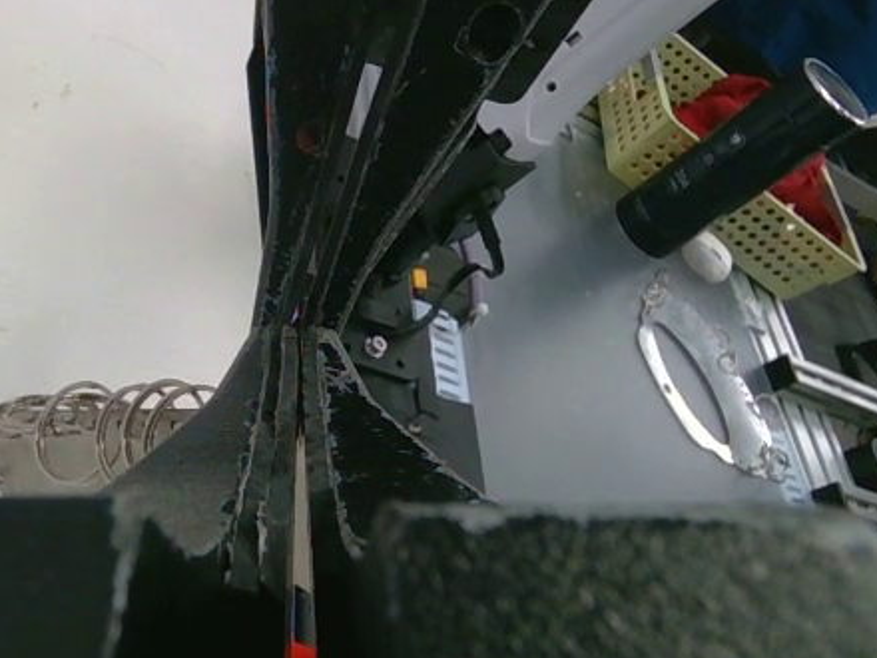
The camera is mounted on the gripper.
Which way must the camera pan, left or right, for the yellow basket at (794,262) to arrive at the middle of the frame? right
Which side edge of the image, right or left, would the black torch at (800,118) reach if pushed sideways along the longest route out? left
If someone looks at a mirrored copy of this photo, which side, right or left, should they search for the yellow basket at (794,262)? left
